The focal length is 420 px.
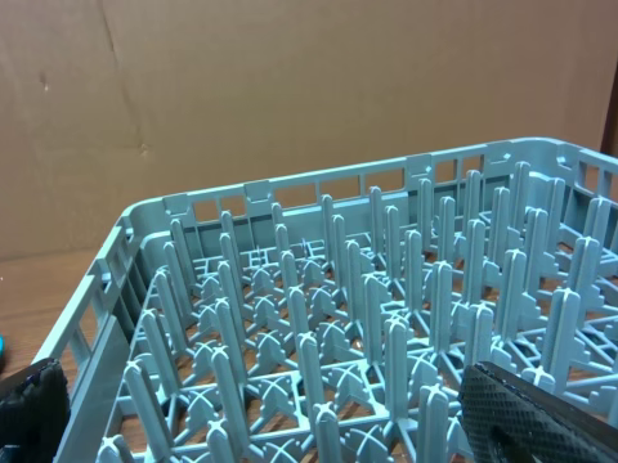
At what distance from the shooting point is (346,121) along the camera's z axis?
0.58m

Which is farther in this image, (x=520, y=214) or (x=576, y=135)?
(x=576, y=135)

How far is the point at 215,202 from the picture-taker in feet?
1.62

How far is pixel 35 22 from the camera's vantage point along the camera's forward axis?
46.9cm

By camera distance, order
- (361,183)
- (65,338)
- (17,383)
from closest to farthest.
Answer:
(17,383)
(65,338)
(361,183)

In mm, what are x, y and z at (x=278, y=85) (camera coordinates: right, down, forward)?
(-41, -192, 545)

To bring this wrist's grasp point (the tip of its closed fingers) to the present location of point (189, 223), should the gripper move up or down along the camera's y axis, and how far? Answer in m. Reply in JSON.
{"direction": "up", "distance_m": 0.044}

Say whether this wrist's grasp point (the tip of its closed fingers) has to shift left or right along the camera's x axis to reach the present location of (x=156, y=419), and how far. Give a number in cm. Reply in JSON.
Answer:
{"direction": "left", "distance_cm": 8.3}

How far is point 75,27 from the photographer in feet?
1.57

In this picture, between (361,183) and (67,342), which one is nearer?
(67,342)

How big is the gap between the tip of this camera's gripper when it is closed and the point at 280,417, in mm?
235

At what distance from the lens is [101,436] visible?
273mm

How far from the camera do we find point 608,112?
0.63 m

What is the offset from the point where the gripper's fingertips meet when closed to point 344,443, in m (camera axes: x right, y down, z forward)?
(0.031, 0.093, 0.161)

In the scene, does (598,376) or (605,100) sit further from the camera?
(605,100)

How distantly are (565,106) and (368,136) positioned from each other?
0.899 ft

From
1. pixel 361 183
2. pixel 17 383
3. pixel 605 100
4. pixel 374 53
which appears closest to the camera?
pixel 17 383

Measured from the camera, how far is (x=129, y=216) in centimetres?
43.1

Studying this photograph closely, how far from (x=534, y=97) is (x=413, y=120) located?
0.545ft

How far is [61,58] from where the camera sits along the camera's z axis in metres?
0.49

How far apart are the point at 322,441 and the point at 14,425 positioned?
158mm

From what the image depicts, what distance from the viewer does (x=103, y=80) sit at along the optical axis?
0.51 m

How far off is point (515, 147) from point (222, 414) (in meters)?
0.42

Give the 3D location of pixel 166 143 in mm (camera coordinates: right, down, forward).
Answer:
(-196, -121, 557)

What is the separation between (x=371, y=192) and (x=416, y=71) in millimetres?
201

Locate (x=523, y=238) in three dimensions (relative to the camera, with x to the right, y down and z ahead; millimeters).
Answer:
(235, 8, 488)

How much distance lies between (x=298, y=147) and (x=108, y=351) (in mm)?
372
